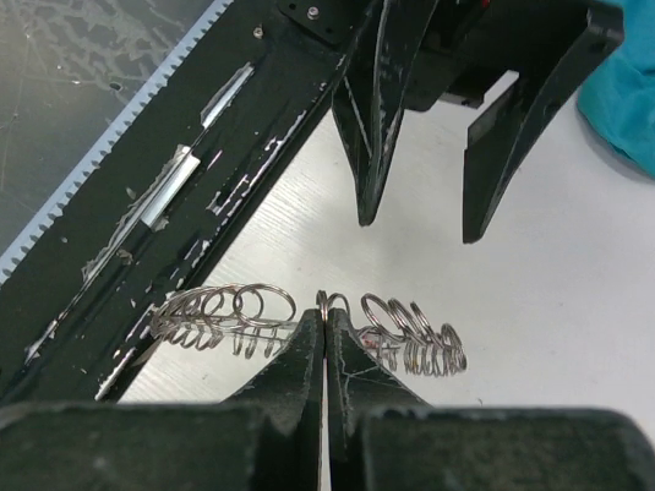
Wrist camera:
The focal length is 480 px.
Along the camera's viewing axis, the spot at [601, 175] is 45.1 cm out.
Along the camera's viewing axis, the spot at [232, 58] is 43.0 cm out.
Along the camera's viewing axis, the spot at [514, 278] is 42.0 cm out.
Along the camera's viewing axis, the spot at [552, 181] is 44.4 cm out.
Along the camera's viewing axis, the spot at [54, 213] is 38.5 cm out.
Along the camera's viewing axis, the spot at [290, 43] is 43.9 cm out.
